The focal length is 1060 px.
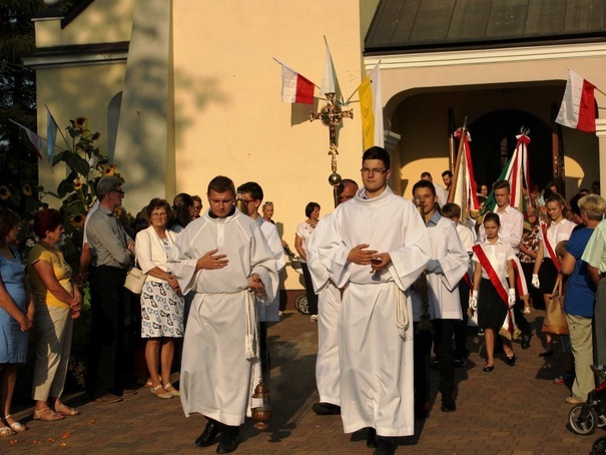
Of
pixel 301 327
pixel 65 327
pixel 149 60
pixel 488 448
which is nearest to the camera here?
pixel 488 448

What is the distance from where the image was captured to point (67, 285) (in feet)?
31.7

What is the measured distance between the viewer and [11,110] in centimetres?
3279

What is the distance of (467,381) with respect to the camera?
35.9 feet

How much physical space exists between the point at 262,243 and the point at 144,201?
9.78 meters

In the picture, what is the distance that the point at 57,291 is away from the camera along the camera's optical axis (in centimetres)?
946

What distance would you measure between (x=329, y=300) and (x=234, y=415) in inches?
68.1

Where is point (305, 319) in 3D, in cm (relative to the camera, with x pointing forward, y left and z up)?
(1610, -3, -139)

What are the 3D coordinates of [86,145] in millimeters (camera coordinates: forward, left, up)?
(13433, 2736, 1033)

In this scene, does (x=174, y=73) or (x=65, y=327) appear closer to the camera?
(x=65, y=327)

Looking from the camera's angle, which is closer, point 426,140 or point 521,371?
point 521,371

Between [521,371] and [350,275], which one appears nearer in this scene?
[350,275]

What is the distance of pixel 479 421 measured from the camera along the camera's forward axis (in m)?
8.97

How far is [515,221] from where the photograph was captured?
1370cm

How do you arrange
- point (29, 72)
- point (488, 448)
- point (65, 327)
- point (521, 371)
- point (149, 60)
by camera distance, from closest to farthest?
1. point (488, 448)
2. point (65, 327)
3. point (521, 371)
4. point (149, 60)
5. point (29, 72)

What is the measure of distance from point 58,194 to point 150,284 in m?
3.05

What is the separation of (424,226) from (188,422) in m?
2.91

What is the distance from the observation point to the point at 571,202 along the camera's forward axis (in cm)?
1180

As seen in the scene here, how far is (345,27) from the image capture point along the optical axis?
56.5 ft

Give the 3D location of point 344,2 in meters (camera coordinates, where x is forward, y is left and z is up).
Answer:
(17.24, -0.67, 3.67)

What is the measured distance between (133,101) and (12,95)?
59.6ft

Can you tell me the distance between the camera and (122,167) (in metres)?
18.2

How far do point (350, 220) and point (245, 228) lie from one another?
86 centimetres
